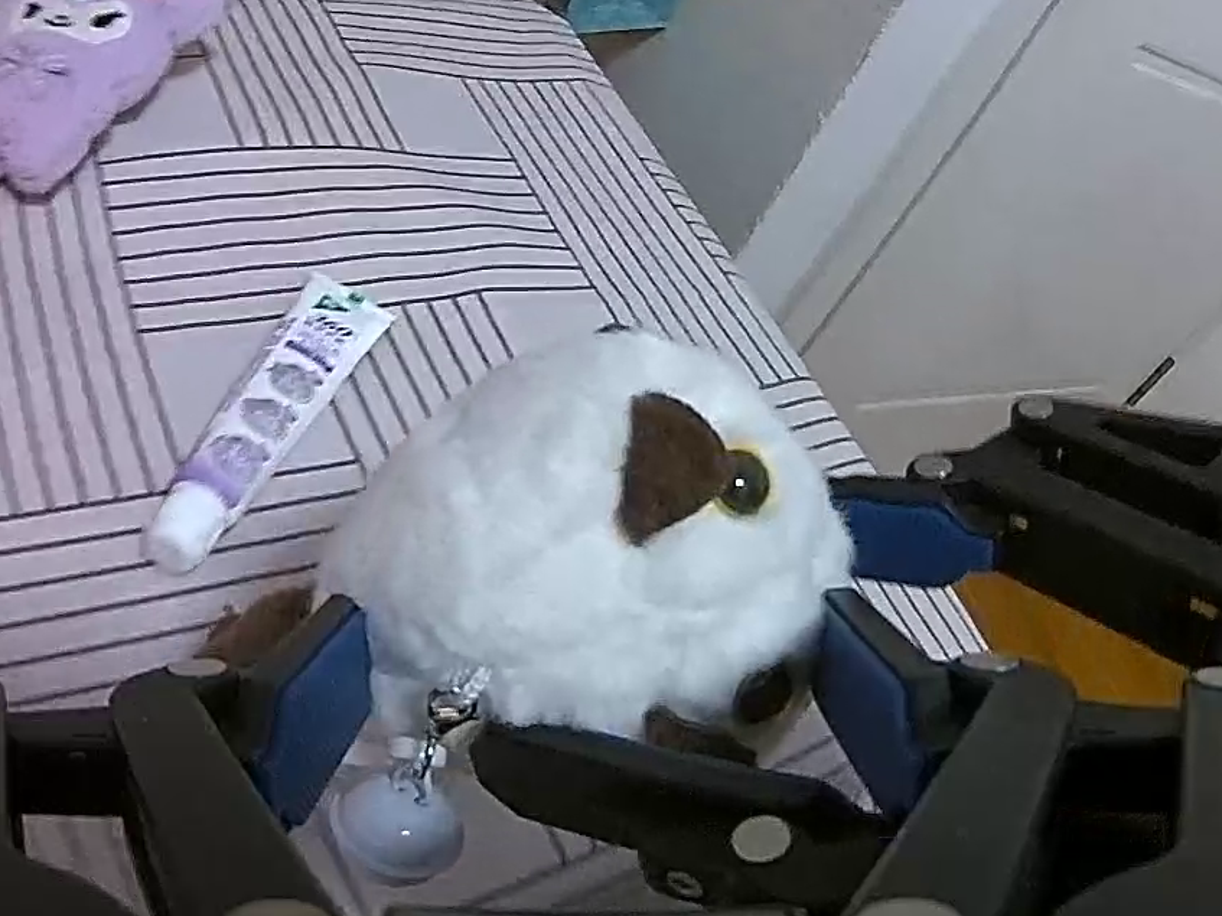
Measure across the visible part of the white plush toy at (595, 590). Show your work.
Real span ≈ 5.5 cm
Endpoints: (492, 372), (659, 726)
Span in pixels = sqrt((659 - 492)^2 + (726 - 372)^2) = 391 px
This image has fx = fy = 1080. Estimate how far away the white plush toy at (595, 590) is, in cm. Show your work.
Depth = focal length * real span / span in pixels = 1080 * 5.5 / 391 = 15.2 cm
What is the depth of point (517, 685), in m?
0.140
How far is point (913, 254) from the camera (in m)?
0.965
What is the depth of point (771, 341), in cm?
45.4
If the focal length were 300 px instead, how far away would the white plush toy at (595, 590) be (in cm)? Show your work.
Depth = focal length * real span / span in pixels = 300 * 5.5 / 391 = 4.2 cm
